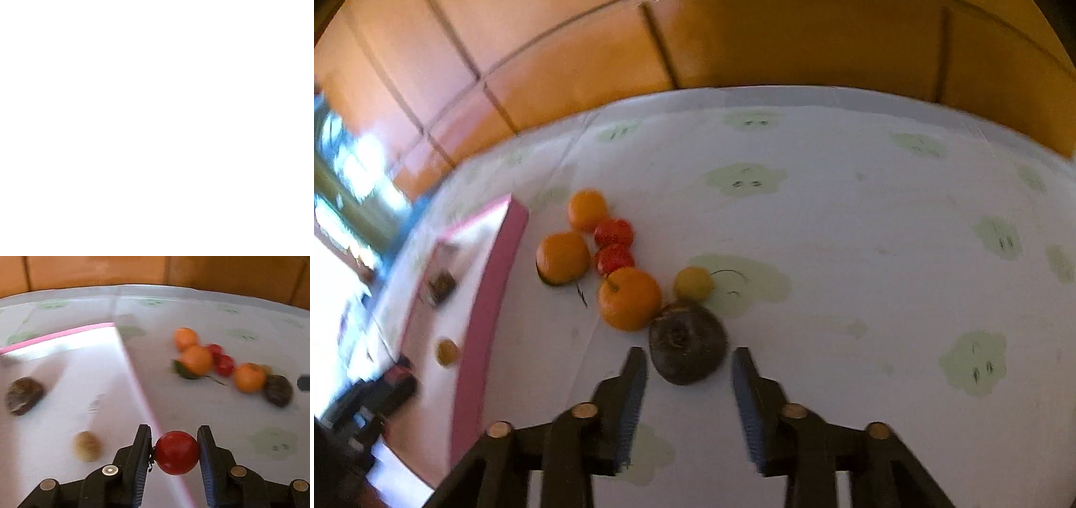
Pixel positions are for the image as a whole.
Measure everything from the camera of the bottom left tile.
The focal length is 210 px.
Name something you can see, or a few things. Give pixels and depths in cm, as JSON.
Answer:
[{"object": "pink-edged tray", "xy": [110, 388], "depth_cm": 24.0}, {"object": "red fruit", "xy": [177, 452], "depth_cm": 10.1}, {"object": "dark fruit", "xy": [23, 395], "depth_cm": 19.4}]

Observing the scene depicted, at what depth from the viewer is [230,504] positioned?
0.060 meters

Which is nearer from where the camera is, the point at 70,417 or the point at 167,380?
the point at 70,417

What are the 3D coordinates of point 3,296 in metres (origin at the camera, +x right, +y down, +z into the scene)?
(-0.459, -0.245, 0.456)

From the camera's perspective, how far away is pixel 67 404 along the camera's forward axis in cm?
22.0

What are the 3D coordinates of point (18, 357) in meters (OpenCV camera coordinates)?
(-0.202, -0.033, 0.257)

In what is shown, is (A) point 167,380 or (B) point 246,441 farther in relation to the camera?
(A) point 167,380

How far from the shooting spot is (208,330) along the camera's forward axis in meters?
0.347

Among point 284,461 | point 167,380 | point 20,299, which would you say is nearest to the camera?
point 284,461

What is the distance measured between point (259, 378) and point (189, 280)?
35.7 centimetres

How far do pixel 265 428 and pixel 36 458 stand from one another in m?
0.254

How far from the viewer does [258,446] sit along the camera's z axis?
0.656ft

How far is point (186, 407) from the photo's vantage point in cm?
23.3

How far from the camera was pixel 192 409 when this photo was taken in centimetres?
23.2

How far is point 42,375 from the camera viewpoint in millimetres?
248

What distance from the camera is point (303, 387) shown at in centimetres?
18.7

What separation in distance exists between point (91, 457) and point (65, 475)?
0.117 ft

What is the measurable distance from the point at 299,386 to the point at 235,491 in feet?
0.609
